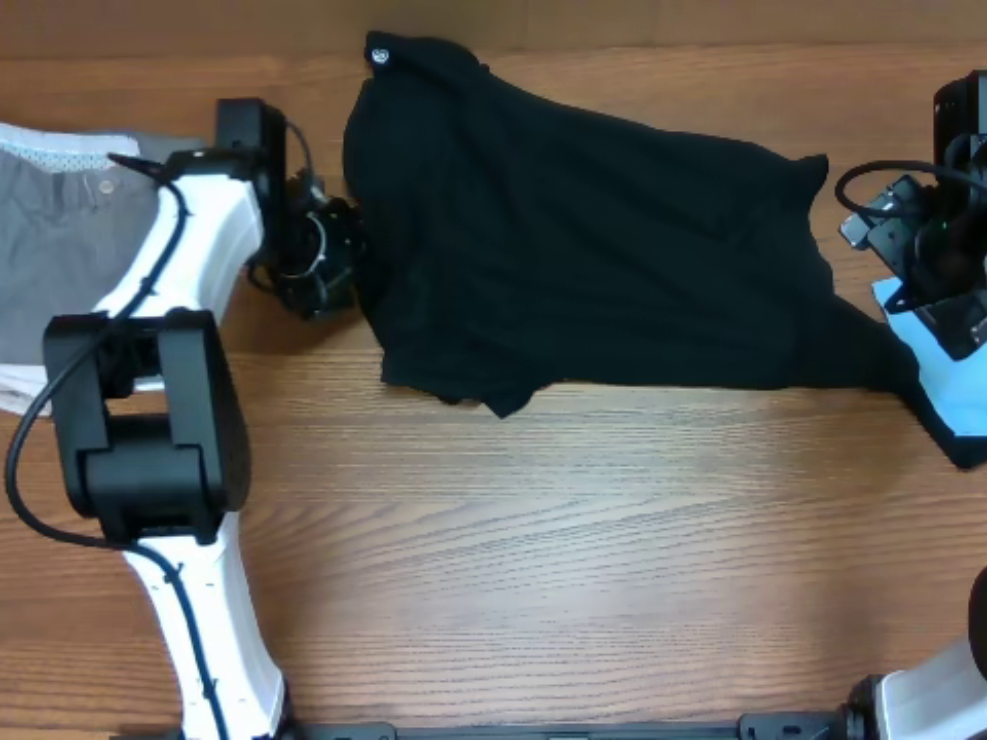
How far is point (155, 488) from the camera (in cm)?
53.8
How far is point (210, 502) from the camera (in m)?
0.54
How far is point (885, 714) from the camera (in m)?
0.67
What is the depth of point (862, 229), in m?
0.75
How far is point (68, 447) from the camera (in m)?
0.53
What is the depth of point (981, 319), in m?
0.72
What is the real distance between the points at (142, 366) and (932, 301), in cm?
55.8
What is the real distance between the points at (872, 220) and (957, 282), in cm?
10.1
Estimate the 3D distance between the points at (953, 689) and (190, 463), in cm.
47.9
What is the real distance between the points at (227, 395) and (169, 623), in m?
0.16
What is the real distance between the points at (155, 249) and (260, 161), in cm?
14.0
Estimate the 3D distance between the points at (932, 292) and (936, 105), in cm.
13.9
